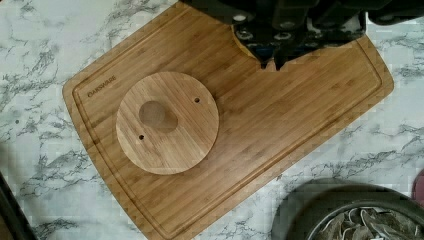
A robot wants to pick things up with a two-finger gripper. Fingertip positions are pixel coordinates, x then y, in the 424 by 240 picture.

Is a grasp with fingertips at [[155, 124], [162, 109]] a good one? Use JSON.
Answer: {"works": false, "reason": "too_narrow"}

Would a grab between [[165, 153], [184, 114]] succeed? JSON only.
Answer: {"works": false, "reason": "slips"}

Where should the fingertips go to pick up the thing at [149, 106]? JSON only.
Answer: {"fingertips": [[149, 136], [168, 98]]}

